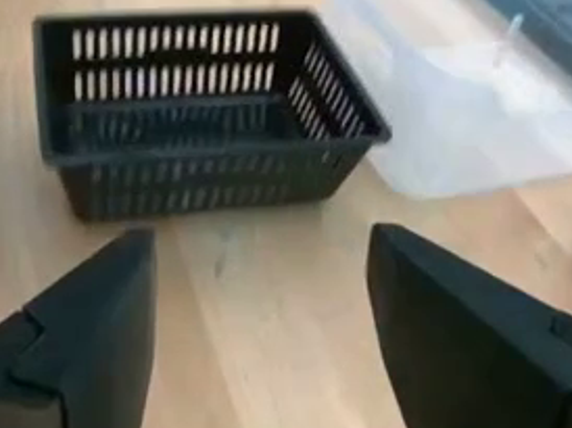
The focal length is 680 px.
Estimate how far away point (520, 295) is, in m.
0.08
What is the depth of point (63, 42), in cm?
34.4
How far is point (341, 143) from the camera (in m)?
0.30
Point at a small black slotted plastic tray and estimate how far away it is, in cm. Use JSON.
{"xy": [207, 111], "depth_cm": 37.6}
